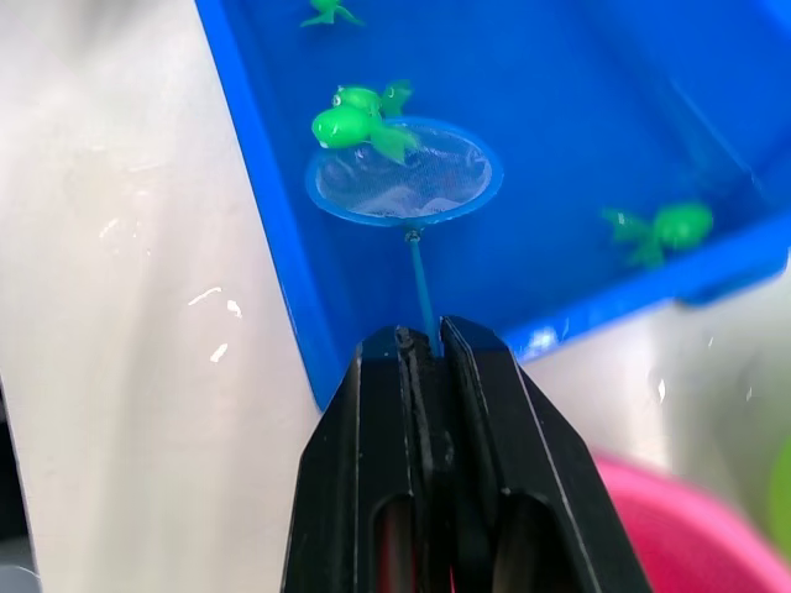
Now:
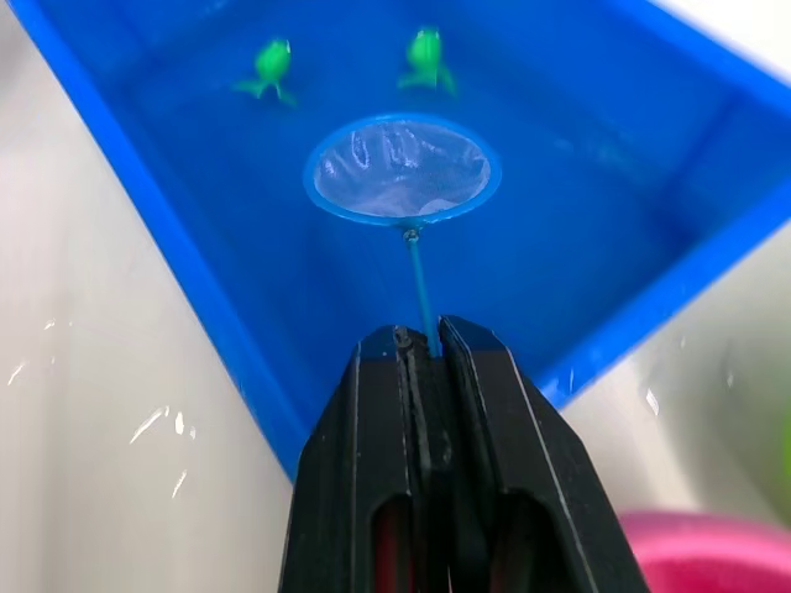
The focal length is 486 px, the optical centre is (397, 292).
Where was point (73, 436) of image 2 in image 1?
[144, 293]
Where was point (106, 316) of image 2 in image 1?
[189, 198]
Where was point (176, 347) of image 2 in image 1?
[240, 238]
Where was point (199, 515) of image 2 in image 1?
[231, 383]
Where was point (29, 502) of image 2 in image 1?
[103, 337]
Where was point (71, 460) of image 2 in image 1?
[139, 312]
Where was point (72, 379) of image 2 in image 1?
[151, 246]
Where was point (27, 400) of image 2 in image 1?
[115, 255]
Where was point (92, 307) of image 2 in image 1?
[178, 187]
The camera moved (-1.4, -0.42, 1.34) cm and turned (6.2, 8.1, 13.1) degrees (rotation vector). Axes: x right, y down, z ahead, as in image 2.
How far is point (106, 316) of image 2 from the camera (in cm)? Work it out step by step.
Same point in image 1: (189, 198)
Lens distortion: small
Corrected for the turn = (189, 198) rotated by (-6.2, -8.1, -13.1) degrees = (94, 307)
Parallax in x = 94 − 106 = -12 px
Pixels from centre = 94 − 397 = -303 px
Depth = (focal length × move right − pixels from centre × move ahead) / parallax = (486 × (-1.4) − (-303) × 1.34) / (-12) = (-680.4 − (-406.02)) / (-12) = -274.38 / (-12) = 22.9 cm
